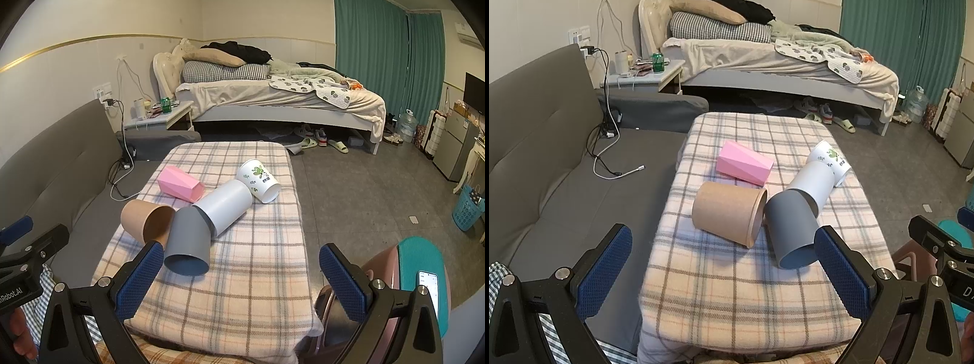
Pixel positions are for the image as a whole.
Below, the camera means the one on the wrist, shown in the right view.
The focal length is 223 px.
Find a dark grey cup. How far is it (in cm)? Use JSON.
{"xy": [790, 234], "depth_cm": 26.2}
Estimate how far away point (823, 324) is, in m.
0.209
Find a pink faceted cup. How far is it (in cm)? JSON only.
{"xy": [743, 163], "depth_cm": 39.8}
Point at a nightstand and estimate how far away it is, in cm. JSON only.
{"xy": [646, 79], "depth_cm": 107.8}
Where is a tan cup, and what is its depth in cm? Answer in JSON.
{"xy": [727, 212], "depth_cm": 28.0}
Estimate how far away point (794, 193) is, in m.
0.314
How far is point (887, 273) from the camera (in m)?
0.060
